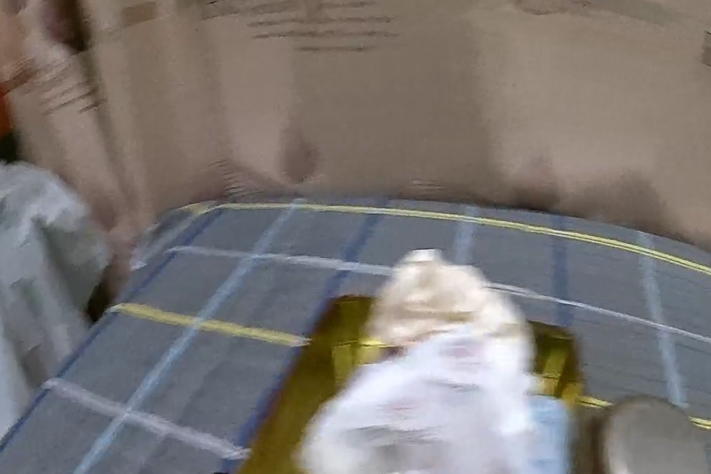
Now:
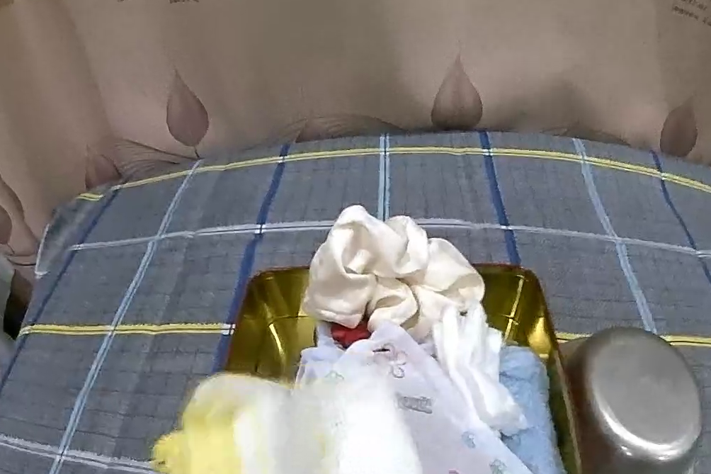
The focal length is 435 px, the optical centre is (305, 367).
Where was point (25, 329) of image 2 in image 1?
[114, 308]
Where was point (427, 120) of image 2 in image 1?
[507, 195]
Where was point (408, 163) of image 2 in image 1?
[485, 233]
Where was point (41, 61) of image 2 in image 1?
[176, 76]
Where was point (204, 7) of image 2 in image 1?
[327, 60]
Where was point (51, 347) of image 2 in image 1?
[136, 326]
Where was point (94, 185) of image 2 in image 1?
[202, 200]
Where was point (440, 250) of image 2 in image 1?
[496, 297]
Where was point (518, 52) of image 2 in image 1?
[597, 143]
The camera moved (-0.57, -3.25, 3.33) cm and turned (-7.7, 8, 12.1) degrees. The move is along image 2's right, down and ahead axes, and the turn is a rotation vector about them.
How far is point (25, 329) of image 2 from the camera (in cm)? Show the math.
In image 1: (114, 308)
Lens distortion: too large to triangulate
Depth by eye: about 35.2 cm
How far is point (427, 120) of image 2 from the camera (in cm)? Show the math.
In image 1: (507, 195)
Lens distortion: too large to triangulate
Depth by eye: about 37.4 cm
